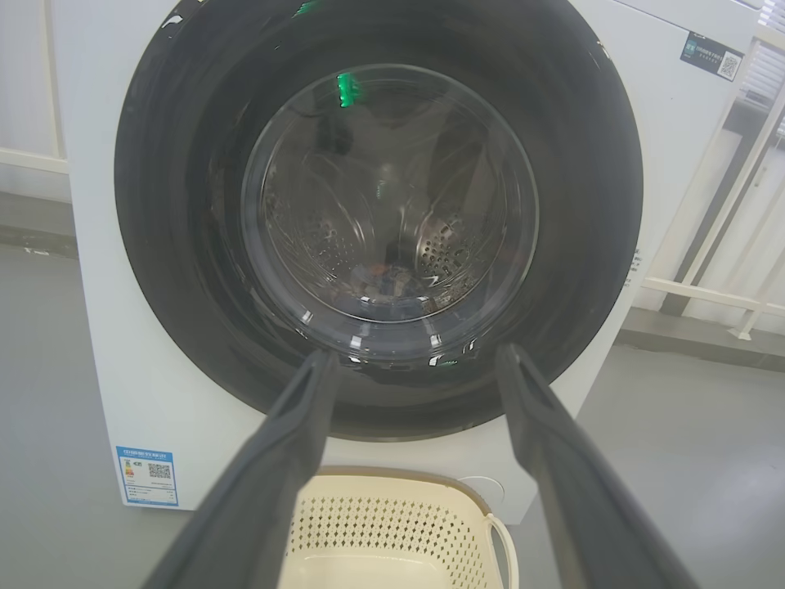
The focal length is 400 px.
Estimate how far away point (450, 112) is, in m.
0.365
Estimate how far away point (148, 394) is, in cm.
45.4
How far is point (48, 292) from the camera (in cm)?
95.7
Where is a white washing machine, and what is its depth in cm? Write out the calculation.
Pixel: (375, 170)
Opposite edges: (81, 261), (649, 261)
Span in pixels = 649 - 81 = 568 px
Real span ~ 60.3 cm
Distance = focal length * real span / span in pixels = 400 * 60.3 / 568 = 42.5 cm
